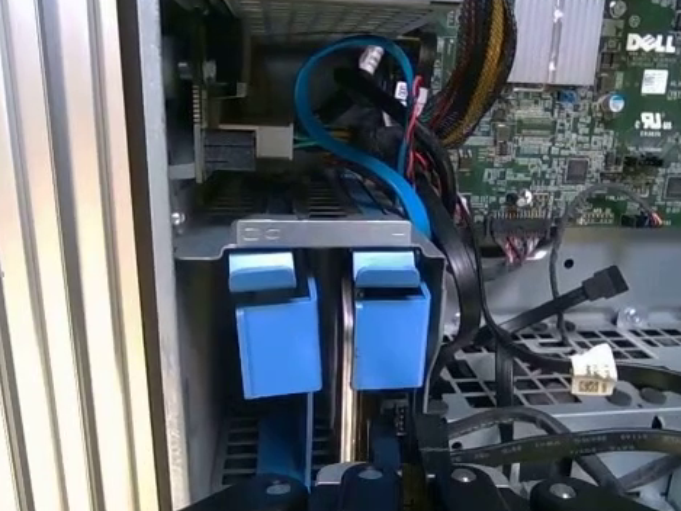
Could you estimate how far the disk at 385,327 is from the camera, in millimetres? Looks like 152 millimetres.
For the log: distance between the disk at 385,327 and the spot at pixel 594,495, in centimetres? ~6.6 centimetres
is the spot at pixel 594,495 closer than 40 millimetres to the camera no
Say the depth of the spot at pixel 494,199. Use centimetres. The depth is 28.7 centimetres.
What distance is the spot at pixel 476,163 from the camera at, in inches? 11.1 inches or so.
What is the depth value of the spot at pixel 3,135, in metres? Approximately 0.275 metres.
